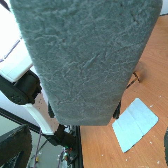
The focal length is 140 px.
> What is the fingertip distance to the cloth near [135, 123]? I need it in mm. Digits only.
352
